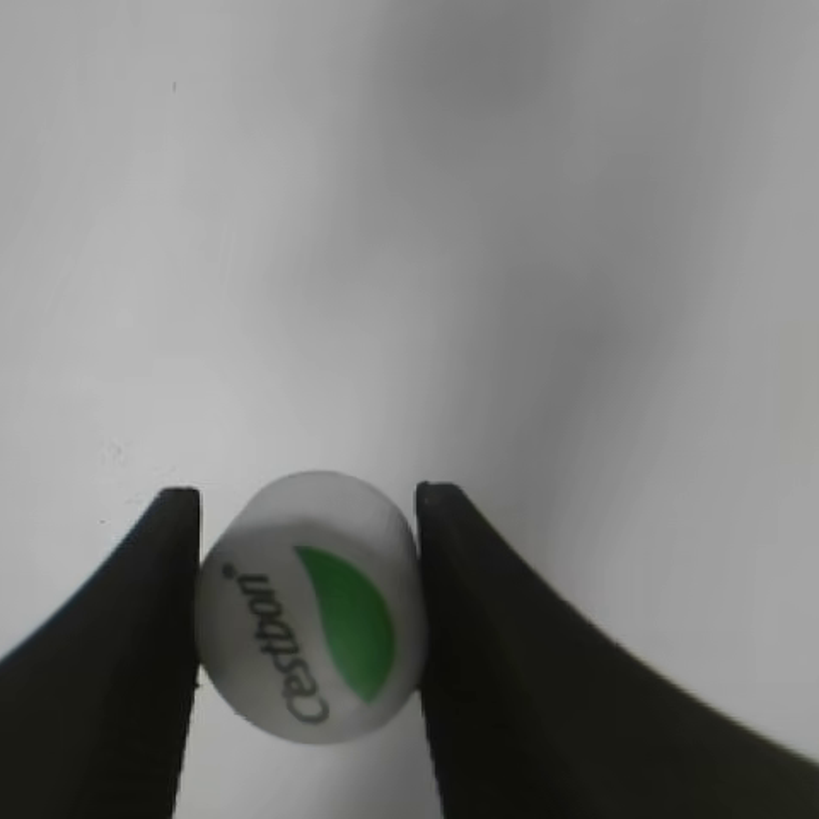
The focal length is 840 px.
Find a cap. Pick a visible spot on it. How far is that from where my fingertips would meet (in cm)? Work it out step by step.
Where the fingertips would meet: at (311, 553), depth: about 12.1 cm
Cap: at (309, 623), depth: about 10.3 cm
Ahead = object depth - fingertip depth = 10.3 - 12.1 = -1.8 cm
Right of the fingertips: about 0.0 cm
Down from the fingertips: about 0.5 cm
Straight-line distance = sqrt(ahead^2 + right^2 + down^2) = sqrt((-1.8)^2 + 0.0^2 + 0.5^2) = 1.9 cm
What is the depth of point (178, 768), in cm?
10.2
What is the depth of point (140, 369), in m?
0.240
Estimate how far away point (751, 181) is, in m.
0.221
